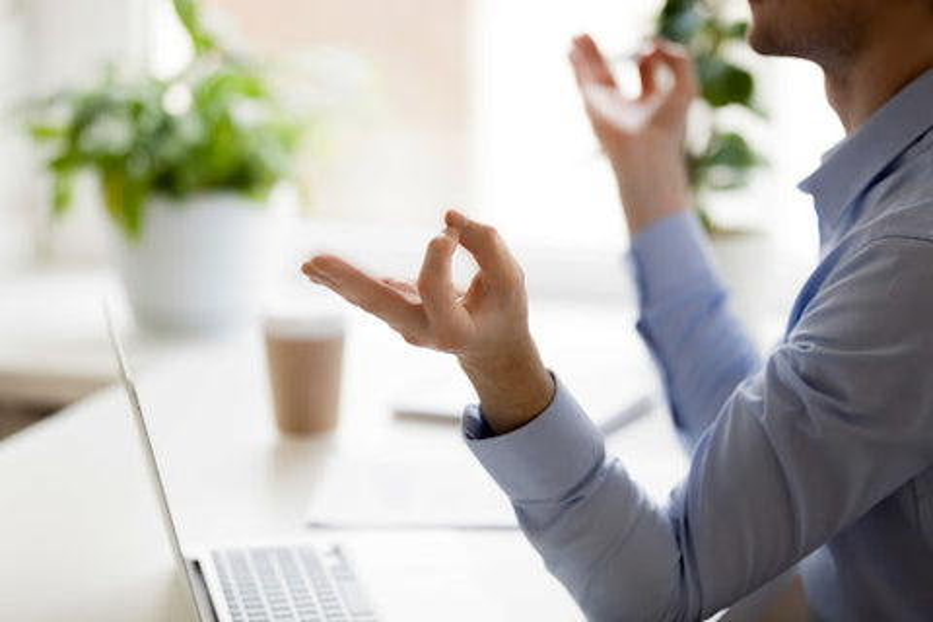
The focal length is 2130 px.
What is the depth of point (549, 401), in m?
1.596
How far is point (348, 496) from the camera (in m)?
1.891
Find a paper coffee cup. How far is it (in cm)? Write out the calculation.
Position in the image: (306, 366)
Edge pixels: (302, 306), (308, 434)
Apparent span = √((308 − 302)² + (434 − 306)²) = 128 px
True span ≈ 12.3 cm
Distance from the camera = focal length × true span ÷ apparent span = 2130 × 12.3 ÷ 128 = 204.7 cm
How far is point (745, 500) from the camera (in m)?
1.565
